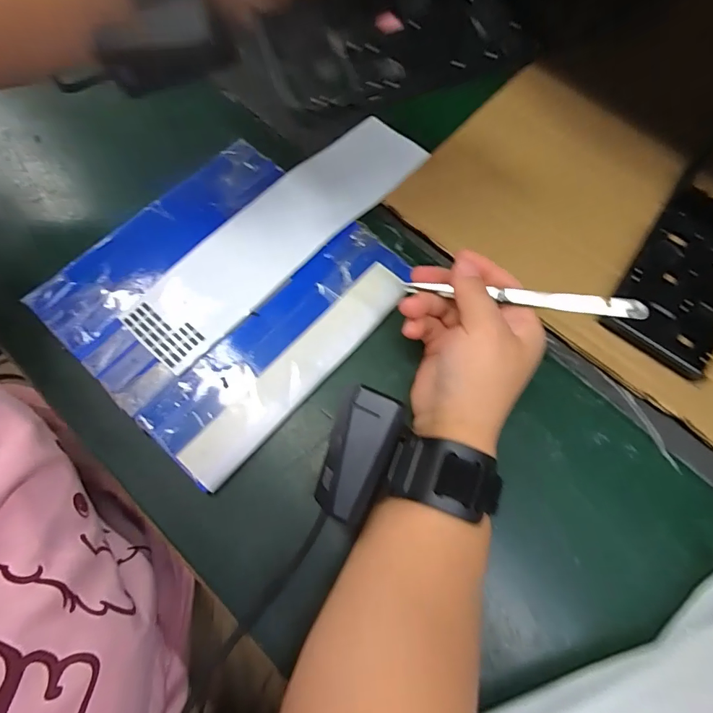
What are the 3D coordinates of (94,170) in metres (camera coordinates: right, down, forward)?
(-0.288, -0.204, 0.460)

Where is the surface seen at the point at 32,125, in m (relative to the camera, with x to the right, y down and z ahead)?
(-0.323, -0.230, 0.417)

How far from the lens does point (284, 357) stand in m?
0.280

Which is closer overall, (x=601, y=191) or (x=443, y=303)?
(x=443, y=303)

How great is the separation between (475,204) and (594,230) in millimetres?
94

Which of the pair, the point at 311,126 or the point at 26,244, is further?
the point at 26,244

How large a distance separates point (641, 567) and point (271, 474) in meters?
0.229

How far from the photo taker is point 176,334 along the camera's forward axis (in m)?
0.281

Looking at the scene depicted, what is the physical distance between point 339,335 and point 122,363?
14.4cm

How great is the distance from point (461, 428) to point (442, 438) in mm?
11

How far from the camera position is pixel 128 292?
0.295 meters

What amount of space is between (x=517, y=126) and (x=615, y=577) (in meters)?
0.346

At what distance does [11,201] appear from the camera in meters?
0.466

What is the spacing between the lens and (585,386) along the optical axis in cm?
29.0

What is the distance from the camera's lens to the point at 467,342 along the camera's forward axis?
221 mm

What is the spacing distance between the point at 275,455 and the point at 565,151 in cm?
34.5

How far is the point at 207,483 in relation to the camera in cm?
25.3

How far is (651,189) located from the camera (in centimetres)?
34.9

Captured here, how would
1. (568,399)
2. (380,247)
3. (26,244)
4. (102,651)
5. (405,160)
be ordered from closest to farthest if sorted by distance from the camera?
(102,651), (568,399), (380,247), (405,160), (26,244)

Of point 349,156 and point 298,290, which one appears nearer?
point 298,290

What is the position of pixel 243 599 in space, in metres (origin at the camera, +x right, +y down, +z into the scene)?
(-0.065, 0.141, 0.240)

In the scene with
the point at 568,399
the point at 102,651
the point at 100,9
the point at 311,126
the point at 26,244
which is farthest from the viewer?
the point at 26,244

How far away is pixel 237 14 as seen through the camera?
228mm
